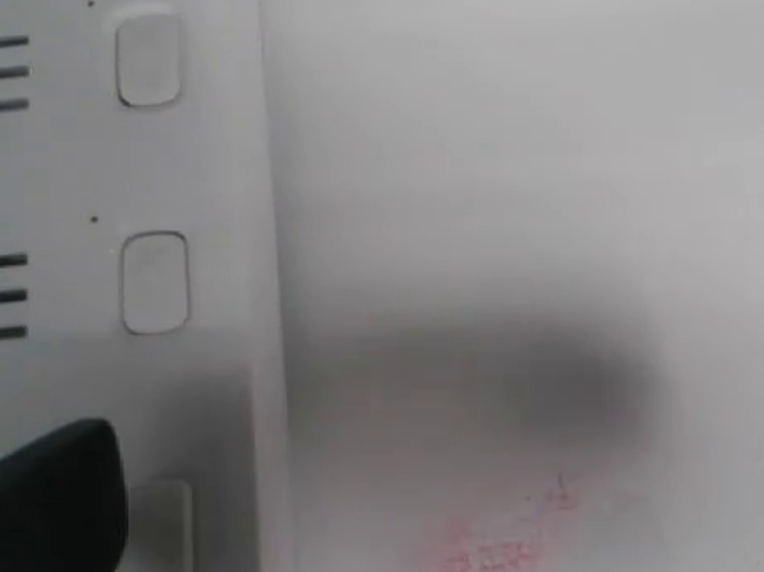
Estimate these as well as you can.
How far to go forward till I'm level with the switch? Report lengths in mm. Answer in JSON.
Answer:
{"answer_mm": 10}
Need to know: does aligning with the switch require a leftward move of the jaws? Answer in JSON.
Answer:
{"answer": true}
